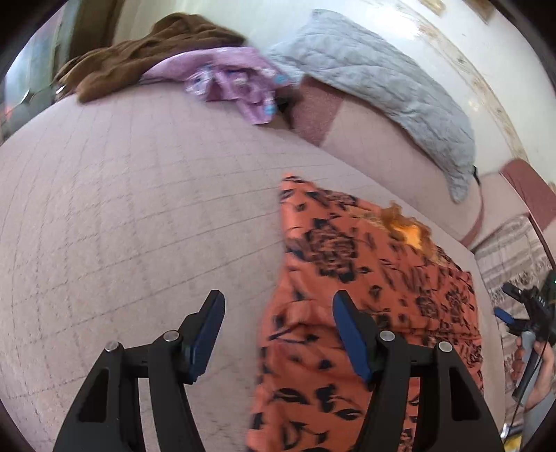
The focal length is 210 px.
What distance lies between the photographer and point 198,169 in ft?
0.76

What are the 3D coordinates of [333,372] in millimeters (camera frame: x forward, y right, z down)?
(142, 44, 109)

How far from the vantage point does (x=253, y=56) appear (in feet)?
1.00

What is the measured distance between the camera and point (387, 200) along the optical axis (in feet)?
1.37

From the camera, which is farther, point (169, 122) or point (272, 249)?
point (169, 122)

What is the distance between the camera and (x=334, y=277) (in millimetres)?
197

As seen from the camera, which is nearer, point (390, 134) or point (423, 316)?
point (423, 316)

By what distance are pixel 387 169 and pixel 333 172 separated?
0.20 m

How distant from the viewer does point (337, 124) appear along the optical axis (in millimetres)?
431

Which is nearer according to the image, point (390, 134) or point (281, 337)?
point (281, 337)

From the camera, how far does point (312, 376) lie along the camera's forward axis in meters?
0.14

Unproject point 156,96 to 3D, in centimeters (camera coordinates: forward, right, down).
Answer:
(30.0, -23.4, -26.9)

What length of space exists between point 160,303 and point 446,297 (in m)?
0.41

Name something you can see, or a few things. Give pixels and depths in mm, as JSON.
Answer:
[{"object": "pale quilted cushion", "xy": [139, 216], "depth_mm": 164}]

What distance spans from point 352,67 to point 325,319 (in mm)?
445

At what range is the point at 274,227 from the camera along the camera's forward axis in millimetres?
223

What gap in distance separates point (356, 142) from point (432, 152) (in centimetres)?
20.1

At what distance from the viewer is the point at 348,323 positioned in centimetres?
8.7
